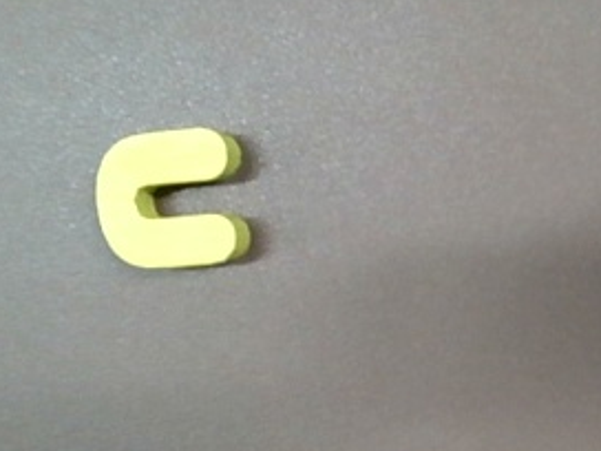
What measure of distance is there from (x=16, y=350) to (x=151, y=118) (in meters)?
0.051

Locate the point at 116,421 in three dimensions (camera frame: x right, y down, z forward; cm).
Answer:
(-3.4, 3.7, 16.7)

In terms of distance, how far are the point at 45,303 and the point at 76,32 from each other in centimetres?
5.0

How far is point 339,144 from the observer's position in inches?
6.03

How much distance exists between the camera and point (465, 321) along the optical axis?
0.148 m

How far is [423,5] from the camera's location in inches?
5.85

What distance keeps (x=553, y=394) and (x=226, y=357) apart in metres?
0.060

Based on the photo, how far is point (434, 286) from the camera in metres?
0.149

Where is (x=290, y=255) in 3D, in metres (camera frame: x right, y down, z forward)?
(-0.001, 0.006, 0.156)

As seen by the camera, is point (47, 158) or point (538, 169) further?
point (47, 158)

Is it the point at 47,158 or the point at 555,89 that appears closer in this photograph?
the point at 555,89

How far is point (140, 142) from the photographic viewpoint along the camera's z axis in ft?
0.508

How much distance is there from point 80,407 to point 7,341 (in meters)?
0.019

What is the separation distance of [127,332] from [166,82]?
4.6cm

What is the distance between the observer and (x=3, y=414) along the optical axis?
0.173m

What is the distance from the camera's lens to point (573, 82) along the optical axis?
14.2 cm

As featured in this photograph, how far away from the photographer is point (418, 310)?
0.492ft

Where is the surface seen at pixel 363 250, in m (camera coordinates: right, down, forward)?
(0.011, 0.005, 0.152)

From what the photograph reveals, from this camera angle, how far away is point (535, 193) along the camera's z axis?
0.472 ft
